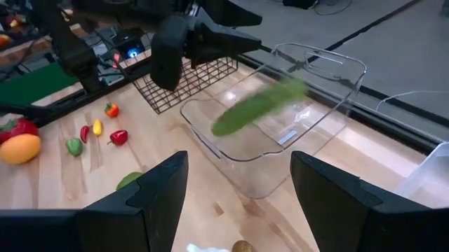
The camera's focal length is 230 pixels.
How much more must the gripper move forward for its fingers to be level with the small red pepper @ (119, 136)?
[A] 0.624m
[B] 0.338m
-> B
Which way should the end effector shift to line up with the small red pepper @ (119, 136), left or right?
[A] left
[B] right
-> A
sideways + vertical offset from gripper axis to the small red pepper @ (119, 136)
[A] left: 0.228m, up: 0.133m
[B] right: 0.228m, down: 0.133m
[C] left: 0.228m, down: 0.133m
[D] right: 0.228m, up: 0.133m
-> C
